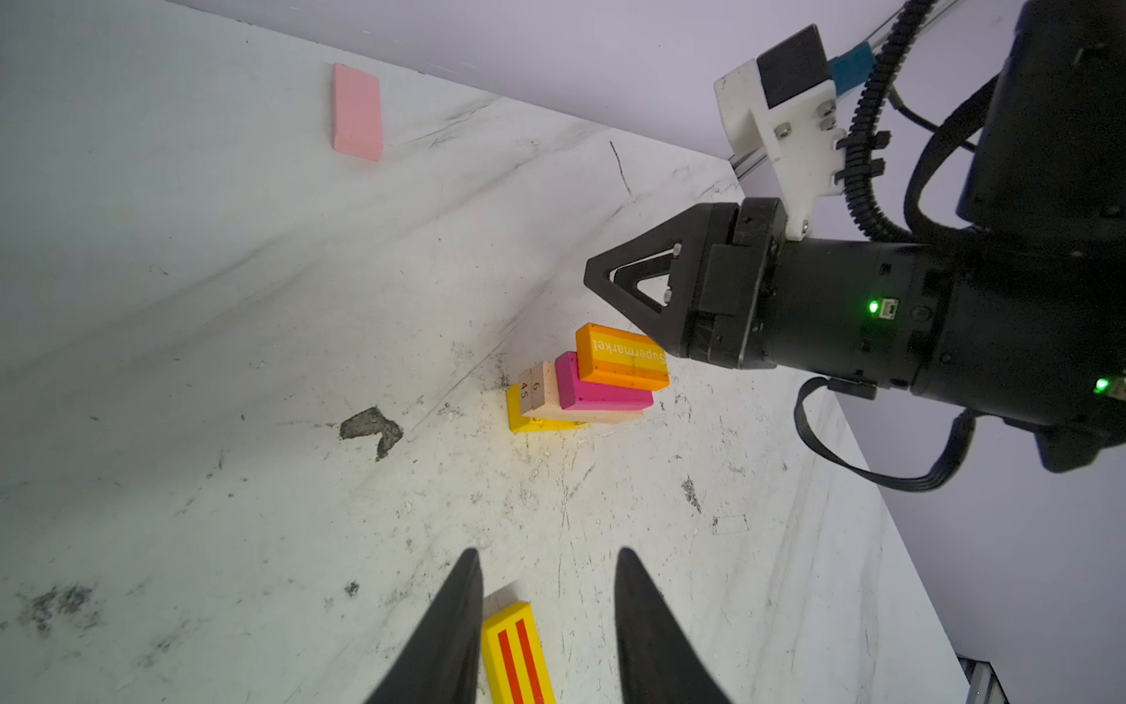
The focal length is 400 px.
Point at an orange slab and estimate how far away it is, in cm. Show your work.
Position in the image: (622, 364)
Edge pixels: (618, 386), (627, 332)
Size in the image = √((627 - 618)² + (386 - 332)²) = 55 px
Actual size ≈ 2.9 cm
Distance from the camera = focal length · actual size / size in the image = 400 · 2.9 / 55 = 21.1 cm
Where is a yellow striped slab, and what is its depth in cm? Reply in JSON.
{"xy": [518, 655], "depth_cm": 21.0}
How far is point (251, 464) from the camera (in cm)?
19.0
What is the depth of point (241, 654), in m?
0.167
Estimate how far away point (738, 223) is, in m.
0.163
